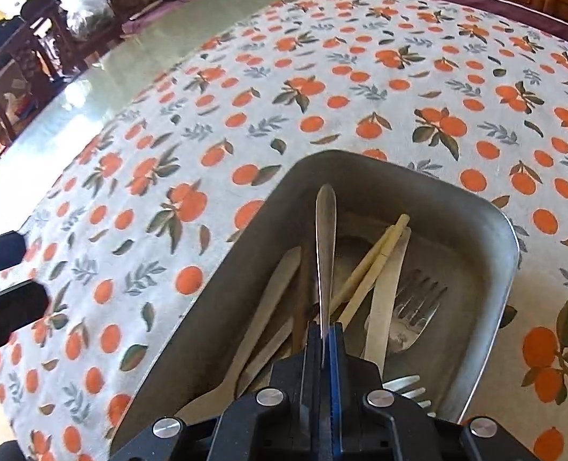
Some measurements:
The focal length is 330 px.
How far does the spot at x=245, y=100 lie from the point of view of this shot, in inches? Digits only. 12.6
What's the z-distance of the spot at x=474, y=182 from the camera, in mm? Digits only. 206
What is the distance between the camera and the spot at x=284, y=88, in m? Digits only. 0.316
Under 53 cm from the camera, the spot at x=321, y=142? yes
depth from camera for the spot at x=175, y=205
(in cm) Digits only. 25.7
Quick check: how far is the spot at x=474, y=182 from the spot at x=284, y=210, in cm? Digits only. 14.1
